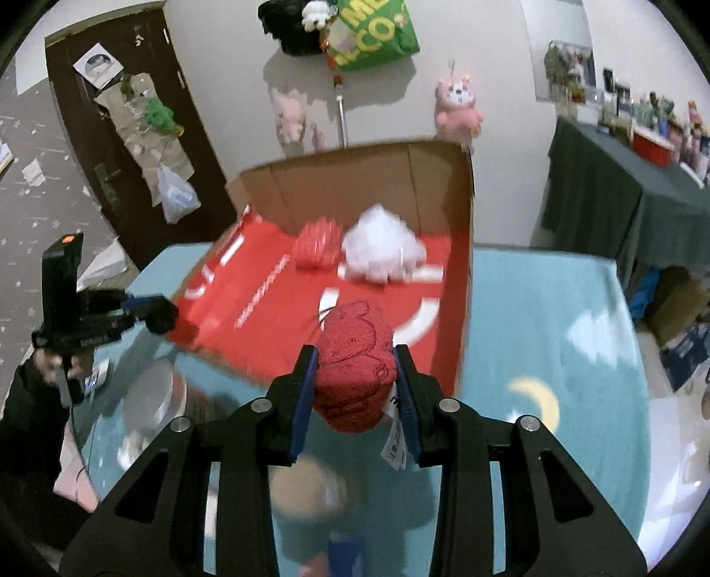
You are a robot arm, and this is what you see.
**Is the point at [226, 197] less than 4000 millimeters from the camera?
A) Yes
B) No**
A)

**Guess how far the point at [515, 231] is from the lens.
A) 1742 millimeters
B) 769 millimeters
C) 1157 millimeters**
C)

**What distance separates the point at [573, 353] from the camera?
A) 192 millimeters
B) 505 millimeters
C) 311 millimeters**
A)

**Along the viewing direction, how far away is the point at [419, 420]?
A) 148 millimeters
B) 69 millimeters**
B)

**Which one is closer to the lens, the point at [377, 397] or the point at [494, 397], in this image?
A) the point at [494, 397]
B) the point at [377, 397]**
B)

